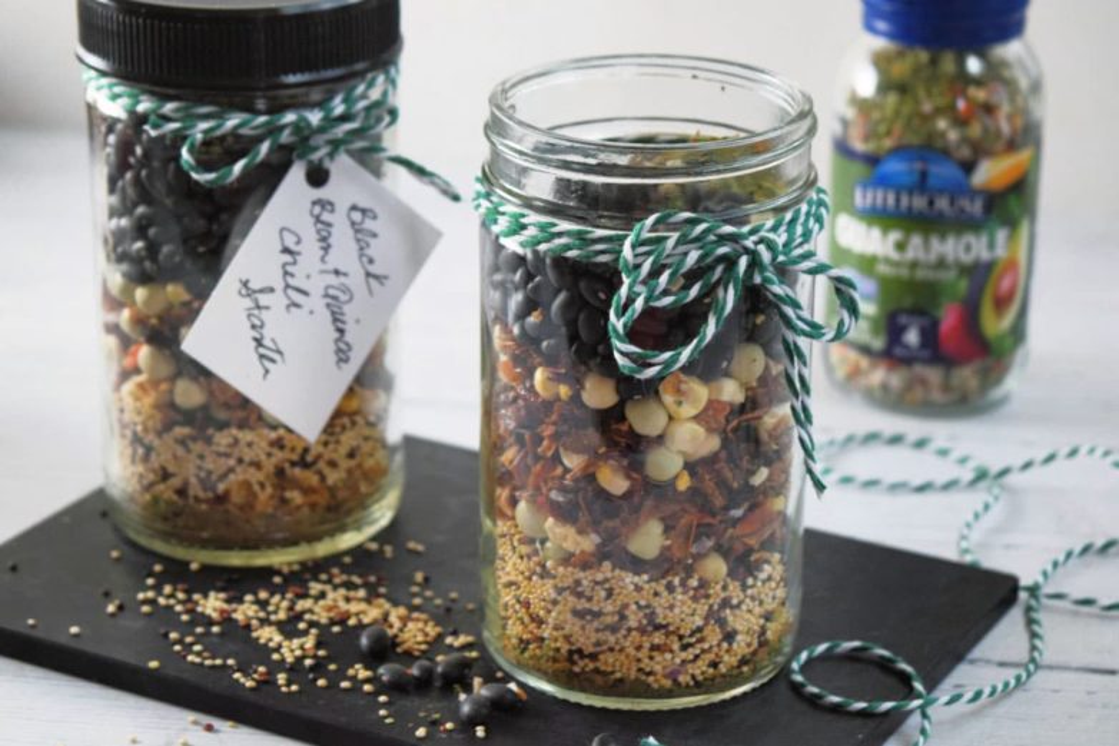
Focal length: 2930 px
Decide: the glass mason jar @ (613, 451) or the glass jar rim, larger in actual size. The glass mason jar.
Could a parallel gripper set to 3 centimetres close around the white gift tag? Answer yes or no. No.
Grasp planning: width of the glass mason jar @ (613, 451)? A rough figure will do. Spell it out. Eight centimetres.
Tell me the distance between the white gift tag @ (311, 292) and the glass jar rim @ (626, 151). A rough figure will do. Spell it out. Fourteen centimetres.
